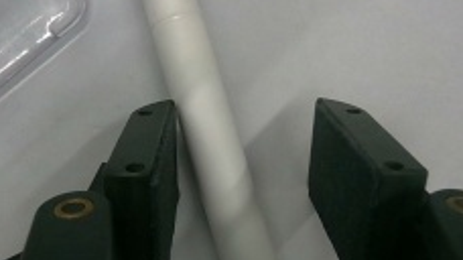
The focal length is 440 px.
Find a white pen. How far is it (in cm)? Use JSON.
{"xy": [212, 157], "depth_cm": 9.8}
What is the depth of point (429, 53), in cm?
11.4
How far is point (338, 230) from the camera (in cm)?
8.3
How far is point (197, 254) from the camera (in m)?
0.107
